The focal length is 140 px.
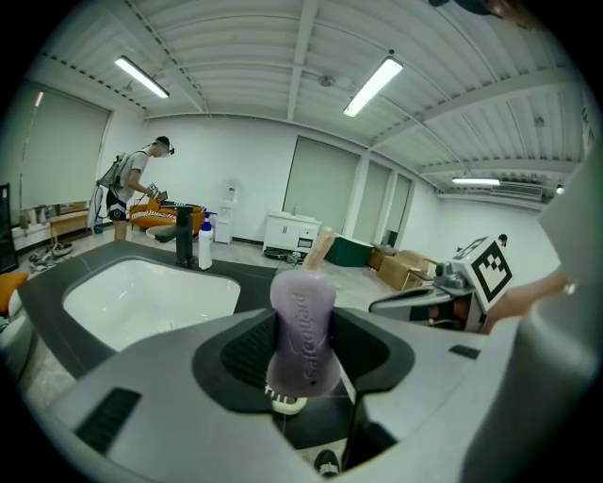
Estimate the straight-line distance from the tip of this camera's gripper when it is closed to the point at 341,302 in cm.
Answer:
167.0

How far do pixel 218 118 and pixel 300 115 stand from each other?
168.3 centimetres

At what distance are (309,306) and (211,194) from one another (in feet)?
10.41

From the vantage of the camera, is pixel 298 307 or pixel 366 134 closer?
pixel 298 307

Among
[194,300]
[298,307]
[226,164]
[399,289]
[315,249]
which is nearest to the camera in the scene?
[298,307]

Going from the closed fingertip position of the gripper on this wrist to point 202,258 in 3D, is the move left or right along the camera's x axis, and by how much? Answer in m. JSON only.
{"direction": "left", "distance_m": 0.287}

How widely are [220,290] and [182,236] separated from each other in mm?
191

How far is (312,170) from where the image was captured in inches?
109.76

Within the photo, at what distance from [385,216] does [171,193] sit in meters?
4.92

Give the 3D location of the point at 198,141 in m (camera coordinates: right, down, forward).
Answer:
(-2.092, -2.033, 2.172)

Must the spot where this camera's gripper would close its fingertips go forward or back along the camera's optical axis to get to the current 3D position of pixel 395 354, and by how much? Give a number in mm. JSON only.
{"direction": "back", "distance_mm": 58}

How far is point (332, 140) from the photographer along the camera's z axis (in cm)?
259.4

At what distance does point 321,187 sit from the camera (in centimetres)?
290.7

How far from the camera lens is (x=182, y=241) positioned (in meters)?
0.34

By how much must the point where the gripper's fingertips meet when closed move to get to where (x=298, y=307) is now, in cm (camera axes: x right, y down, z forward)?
(-1.0, -1.0, -2.2)

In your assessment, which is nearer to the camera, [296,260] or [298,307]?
[298,307]

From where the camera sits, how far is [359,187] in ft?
9.47

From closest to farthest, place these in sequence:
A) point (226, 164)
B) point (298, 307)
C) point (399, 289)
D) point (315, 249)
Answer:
1. point (298, 307)
2. point (315, 249)
3. point (399, 289)
4. point (226, 164)

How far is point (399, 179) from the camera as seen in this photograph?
10.001ft

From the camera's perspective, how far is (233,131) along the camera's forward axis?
2.26m

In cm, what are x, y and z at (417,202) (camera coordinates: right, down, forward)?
(314.1, -101.7, 310.1)

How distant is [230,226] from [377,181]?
3.40m

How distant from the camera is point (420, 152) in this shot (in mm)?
2153

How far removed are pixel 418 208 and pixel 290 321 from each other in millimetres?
4526

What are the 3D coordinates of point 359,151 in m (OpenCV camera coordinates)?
(1.306, -1.976, 2.719)

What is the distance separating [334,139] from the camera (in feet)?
8.51

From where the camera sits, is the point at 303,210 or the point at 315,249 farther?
the point at 303,210
